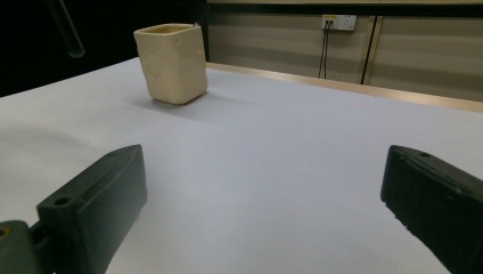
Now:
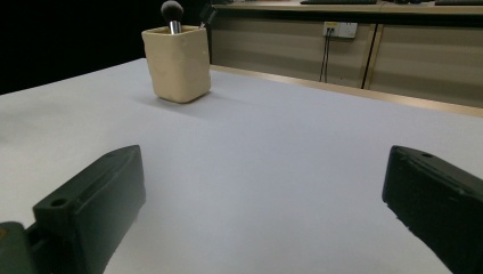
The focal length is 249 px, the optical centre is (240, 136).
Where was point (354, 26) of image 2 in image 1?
[353, 19]
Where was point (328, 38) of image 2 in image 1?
[327, 31]
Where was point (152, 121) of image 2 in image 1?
[146, 125]
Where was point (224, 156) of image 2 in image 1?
[223, 163]
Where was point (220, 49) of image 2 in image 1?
[217, 45]
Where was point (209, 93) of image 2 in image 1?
[205, 93]
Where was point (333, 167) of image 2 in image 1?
[337, 172]
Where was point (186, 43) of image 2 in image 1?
[180, 43]
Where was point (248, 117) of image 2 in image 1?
[247, 118]
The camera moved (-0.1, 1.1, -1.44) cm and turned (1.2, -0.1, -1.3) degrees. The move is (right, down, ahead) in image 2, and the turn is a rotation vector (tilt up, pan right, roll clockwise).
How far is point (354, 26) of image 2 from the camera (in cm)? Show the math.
Same point in image 1: (353, 19)
Lens distortion: small
With the camera's turn undone = (353, 19) rotated by (-1.2, 0.1, 1.3) degrees = (355, 28)
Disparity in y = 28 - 26 = 2 px, too small to triangulate
Depth ≈ 129.4 cm
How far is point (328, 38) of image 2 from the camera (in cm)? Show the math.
Same point in image 1: (327, 31)
Lens distortion: small
With the camera's turn undone = (327, 31) rotated by (-1.2, 0.1, 1.3) degrees = (329, 39)
Disparity in x = 329 - 328 = 1 px, too small to triangulate
Depth ≈ 139.5 cm
